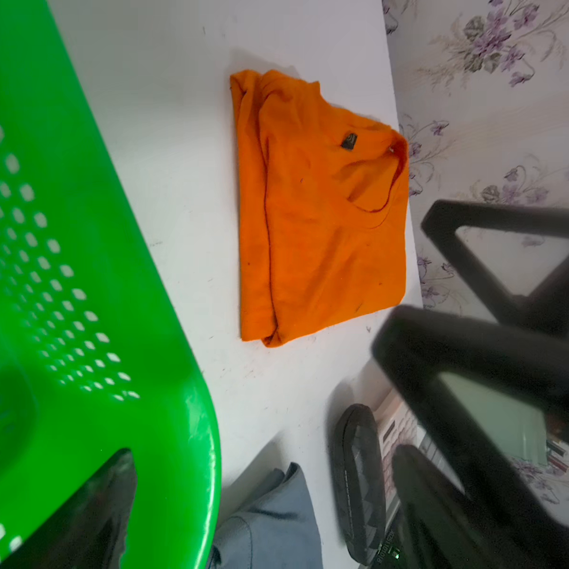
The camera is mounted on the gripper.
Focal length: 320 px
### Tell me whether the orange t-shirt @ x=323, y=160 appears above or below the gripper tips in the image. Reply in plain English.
The orange t-shirt @ x=323, y=160 appears above the gripper tips in the image.

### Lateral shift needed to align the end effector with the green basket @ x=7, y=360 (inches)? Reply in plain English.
Looks like 4.7 inches to the left.

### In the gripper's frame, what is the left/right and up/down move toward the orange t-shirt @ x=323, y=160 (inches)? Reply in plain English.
Just 2.0 inches to the right and 1.9 inches up.

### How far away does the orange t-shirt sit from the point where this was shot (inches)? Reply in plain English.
Roughly 11.7 inches.

